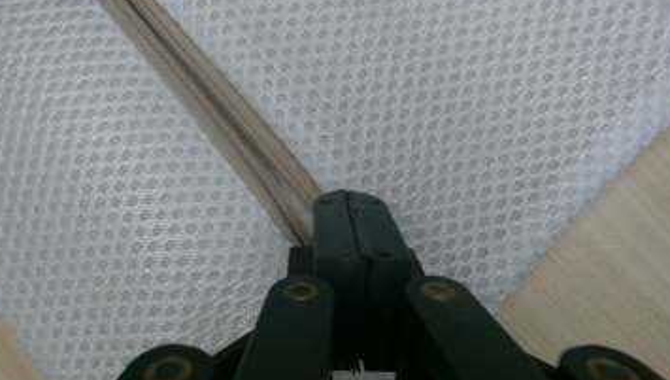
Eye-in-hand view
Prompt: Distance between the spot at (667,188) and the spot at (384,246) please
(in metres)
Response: Roughly 0.09 m.

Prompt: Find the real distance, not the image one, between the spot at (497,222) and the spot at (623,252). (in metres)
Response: Roughly 0.04 m.

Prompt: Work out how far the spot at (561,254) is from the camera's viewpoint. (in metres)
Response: Roughly 0.12 m.

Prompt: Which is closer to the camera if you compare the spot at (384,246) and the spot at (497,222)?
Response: The spot at (384,246).

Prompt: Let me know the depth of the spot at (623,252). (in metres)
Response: Roughly 0.12 m.

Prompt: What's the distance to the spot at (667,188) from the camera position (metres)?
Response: Roughly 0.12 m.

